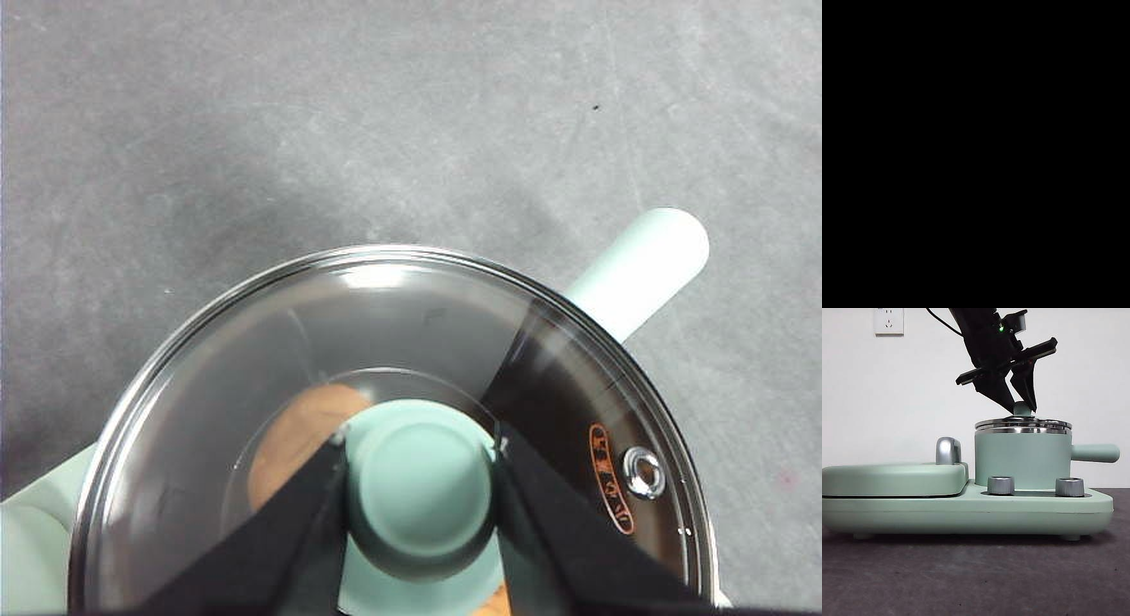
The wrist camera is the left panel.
Which would the camera see as farther away: point (462, 420) or the potato seen at (302, 430)?
The potato seen at (302, 430).
what is distance between point (669, 136) and point (58, 208)
Roughly is fine.
Approx. 39 centimetres.
Is point (381, 476) nearer than 20 centimetres to the camera or not?
Yes.
Say which is more distant from the camera: point (669, 136) or point (230, 323).
Point (669, 136).
Please report the distance between the lens and point (656, 293). Roughly is fine.
Approx. 22 centimetres.
Quick one: depth of point (58, 208)? Roughly is fine.
Approx. 33 centimetres.
